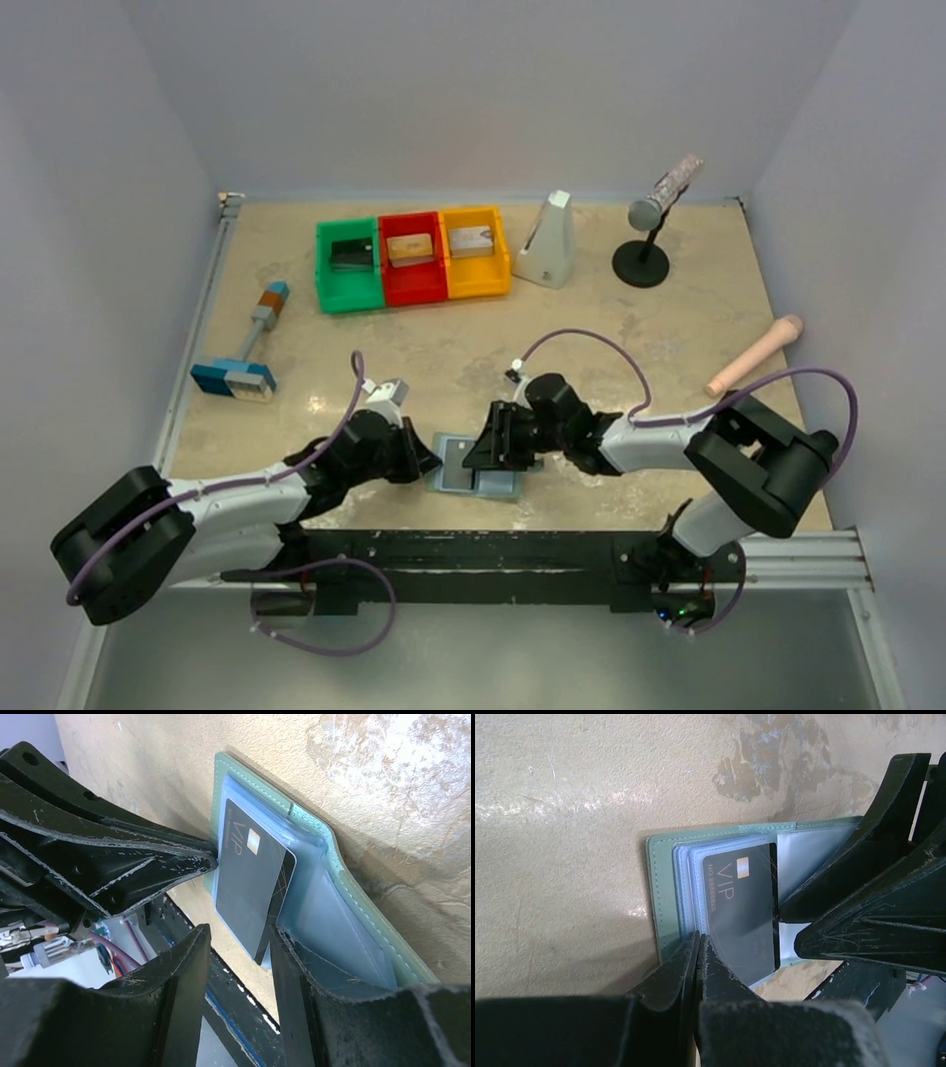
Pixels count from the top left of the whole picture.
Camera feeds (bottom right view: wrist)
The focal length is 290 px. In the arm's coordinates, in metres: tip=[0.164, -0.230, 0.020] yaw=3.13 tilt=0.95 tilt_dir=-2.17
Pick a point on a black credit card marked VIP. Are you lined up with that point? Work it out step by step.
Black credit card marked VIP: pixel (739, 908)
Where the gripper would land if it went straight down: (687, 936)
Gap right in the image ~ 0.025 m
Gap up in the image ~ 0.014 m
Image right, in the arm's axes = (cos(yaw), sin(yaw)) = (cos(3.13), sin(3.13)) = (-1.000, 0.012)
Image up, in the arm's axes = (-sin(yaw), cos(yaw)) = (-0.012, -1.000)
Move = gap right * image right + gap up * image up = 0.025 * (-1.000, 0.012) + 0.014 * (-0.012, -1.000) = (-0.025, -0.014) m
New position = tip + move = (0.164, -0.230) + (-0.025, -0.014) = (0.139, -0.244) m
Distance to move = sqrt((-0.025)**2 + (-0.014)**2) = 0.029 m
Lined up (within 0.02 m)? 0.029 >= 0.02, so no
